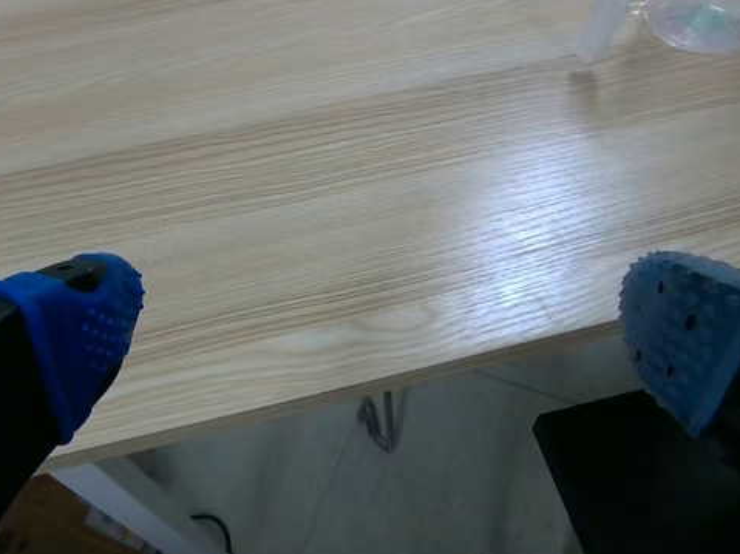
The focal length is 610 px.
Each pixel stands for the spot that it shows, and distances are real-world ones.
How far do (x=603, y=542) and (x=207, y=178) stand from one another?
0.396 meters

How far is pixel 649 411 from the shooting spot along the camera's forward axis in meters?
0.530

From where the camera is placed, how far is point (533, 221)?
347 mm

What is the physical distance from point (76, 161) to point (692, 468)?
51.9 centimetres

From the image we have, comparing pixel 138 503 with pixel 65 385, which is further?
pixel 138 503

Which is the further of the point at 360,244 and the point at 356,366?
the point at 360,244

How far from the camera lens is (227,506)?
1.057 m

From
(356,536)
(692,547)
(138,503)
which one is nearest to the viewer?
(692,547)

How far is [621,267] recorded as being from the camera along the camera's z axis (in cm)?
32.6

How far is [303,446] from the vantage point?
110.8 centimetres

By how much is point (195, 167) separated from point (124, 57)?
0.144 meters

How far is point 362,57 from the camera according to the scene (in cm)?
43.7

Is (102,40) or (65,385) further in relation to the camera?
(102,40)

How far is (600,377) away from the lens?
1153 millimetres

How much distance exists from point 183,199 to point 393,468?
32.47 inches

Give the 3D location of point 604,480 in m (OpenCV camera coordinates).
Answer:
(0.187, 0.163, 0.500)

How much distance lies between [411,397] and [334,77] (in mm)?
819

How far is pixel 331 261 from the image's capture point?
337 mm

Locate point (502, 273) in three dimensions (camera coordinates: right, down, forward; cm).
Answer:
(7.0, -0.2, 32.7)

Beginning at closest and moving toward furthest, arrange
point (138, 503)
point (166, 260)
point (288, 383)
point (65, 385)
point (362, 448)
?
point (65, 385) → point (288, 383) → point (166, 260) → point (138, 503) → point (362, 448)

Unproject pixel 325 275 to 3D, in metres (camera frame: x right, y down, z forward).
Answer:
(-0.025, -0.001, 0.332)

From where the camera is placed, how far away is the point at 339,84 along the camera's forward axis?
42.1 cm

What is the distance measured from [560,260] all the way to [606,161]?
8.2cm
